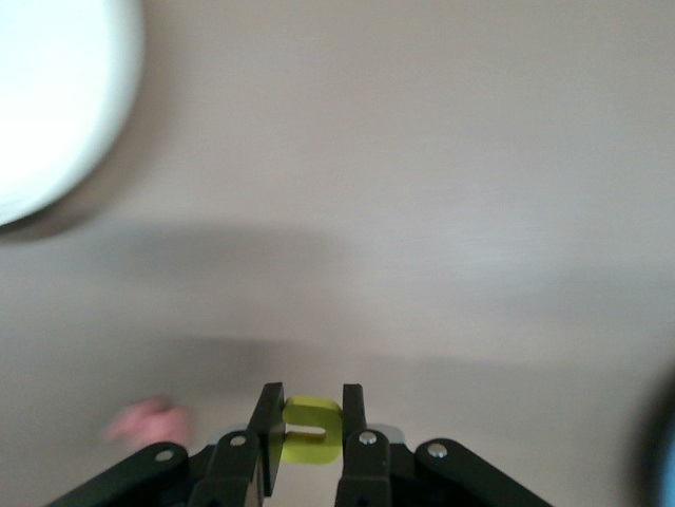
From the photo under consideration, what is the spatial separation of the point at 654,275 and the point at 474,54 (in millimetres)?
174

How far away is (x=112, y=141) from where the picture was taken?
231 millimetres

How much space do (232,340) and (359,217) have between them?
10.2 cm

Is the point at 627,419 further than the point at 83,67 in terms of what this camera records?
Yes

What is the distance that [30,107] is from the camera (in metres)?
0.223

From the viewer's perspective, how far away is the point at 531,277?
0.801ft

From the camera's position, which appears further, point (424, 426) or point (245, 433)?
point (424, 426)

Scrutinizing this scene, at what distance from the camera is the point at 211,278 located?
0.235 meters

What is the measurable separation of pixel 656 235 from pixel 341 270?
195 millimetres

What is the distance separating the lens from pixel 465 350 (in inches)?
9.56

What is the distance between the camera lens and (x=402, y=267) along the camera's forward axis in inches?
9.45

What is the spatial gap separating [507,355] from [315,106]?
0.611 feet

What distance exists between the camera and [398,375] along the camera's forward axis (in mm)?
241

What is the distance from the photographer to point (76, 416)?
0.232m

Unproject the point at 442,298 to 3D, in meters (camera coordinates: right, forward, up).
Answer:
(0.061, 0.242, -0.026)

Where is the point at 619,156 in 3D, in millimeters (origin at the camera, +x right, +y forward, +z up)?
(170, 246, 60)

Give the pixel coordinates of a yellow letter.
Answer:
(310, 431)
